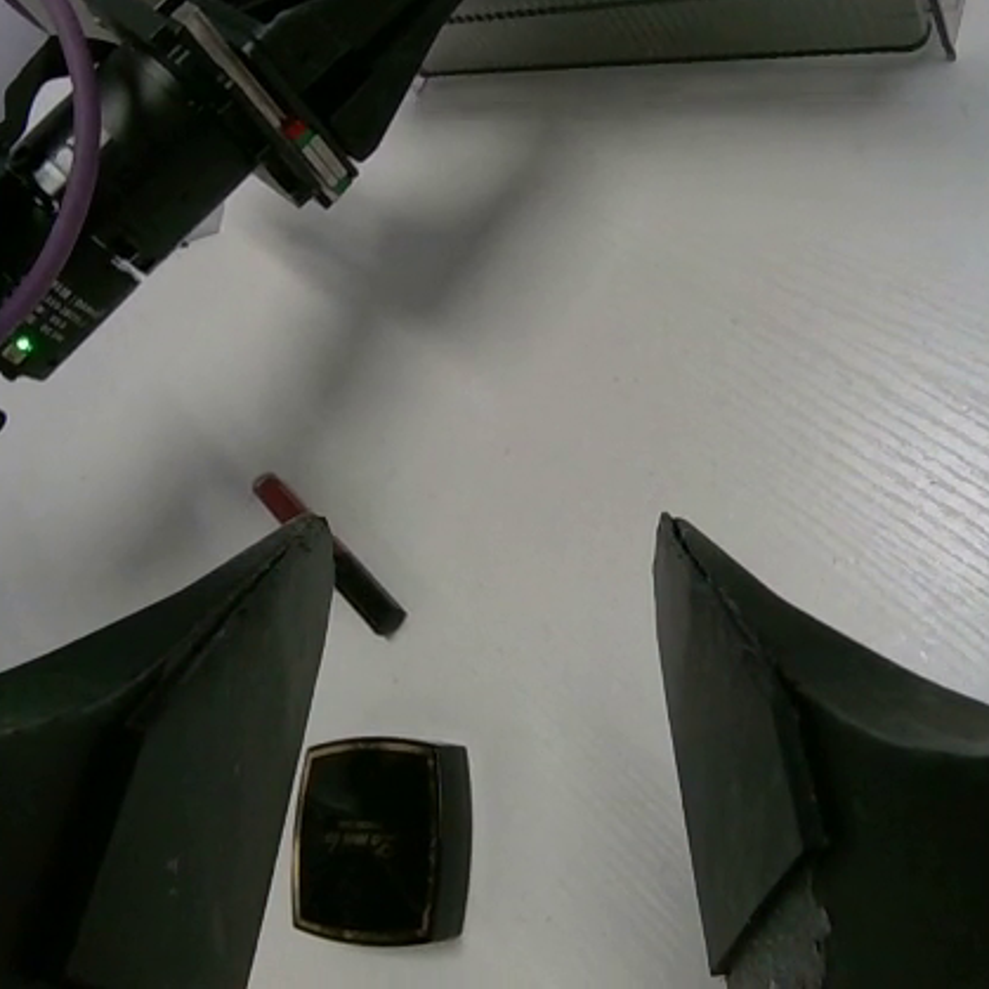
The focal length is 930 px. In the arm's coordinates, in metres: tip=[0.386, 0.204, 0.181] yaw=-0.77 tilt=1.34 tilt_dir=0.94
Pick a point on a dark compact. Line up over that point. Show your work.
Dark compact: at (385, 810)
Where the gripper would land: (786, 680)
Gap right in the image ≈ -0.138 m
Gap up in the image ≈ -0.036 m
Image right, in the arm's axes = (cos(yaw), sin(yaw)) = (cos(-0.77), sin(-0.77)) = (0.718, -0.696)
Image up, in the arm's axes = (-sin(yaw), cos(yaw)) = (0.696, 0.718)
Move = gap right × image right + gap up × image up = -0.138 × (0.718, -0.696) + (-0.036) × (0.696, 0.718) = (-0.124, 0.070) m
New position = tip + move = (0.386, 0.204) + (-0.124, 0.070) = (0.262, 0.274) m
Distance to move = √((-0.124)² + 0.070²) = 0.142 m
Lined up already (within 0.02 m)? 0.142 ≥ 0.02, so no
